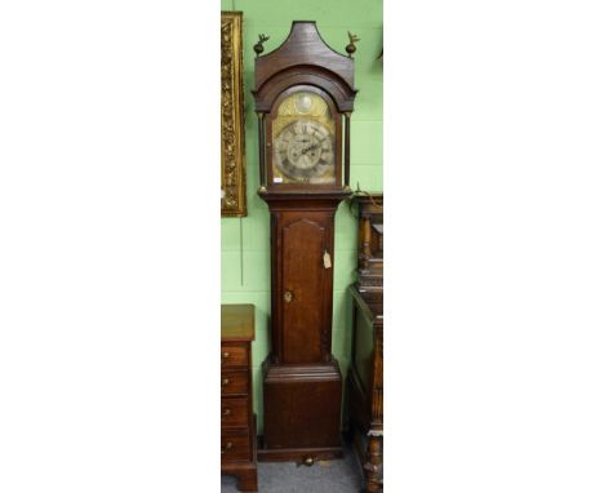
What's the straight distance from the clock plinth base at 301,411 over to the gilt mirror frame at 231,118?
1.53 metres.
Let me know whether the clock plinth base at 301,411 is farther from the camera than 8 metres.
Nope.
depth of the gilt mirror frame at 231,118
4.05 metres.
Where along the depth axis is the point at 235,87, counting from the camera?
4.03 metres.
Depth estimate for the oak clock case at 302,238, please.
4.01 metres.
